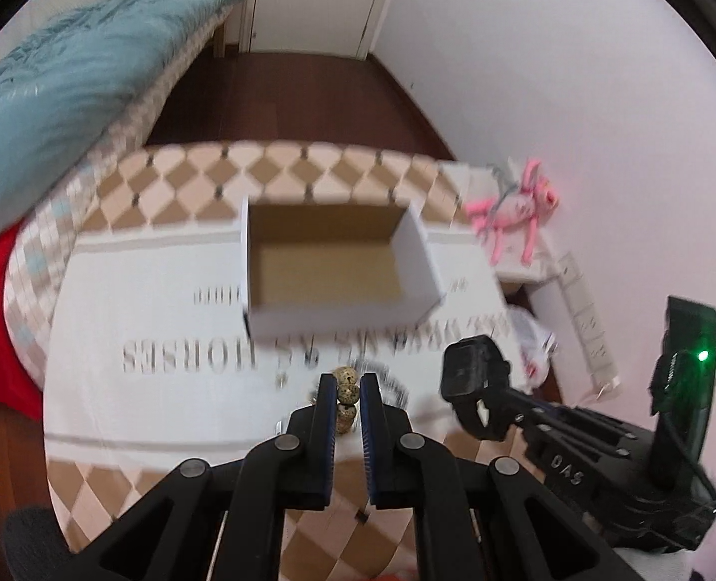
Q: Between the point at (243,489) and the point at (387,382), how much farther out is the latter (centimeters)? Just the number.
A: 24.6
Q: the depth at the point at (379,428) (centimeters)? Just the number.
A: 8.2
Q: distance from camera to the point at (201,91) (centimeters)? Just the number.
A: 121.0
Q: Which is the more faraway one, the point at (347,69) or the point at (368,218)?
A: point at (347,69)
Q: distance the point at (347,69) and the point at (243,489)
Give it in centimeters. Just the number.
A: 224.0
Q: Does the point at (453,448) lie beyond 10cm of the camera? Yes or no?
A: Yes.
